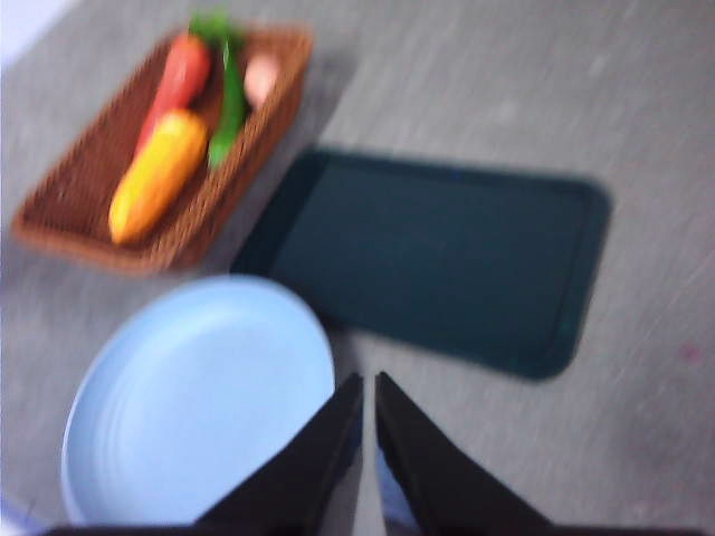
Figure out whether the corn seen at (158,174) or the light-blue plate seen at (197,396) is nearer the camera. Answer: the light-blue plate
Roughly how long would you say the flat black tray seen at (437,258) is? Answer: about 27.4 centimeters
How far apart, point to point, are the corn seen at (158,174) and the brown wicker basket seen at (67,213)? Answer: about 10.4 centimeters
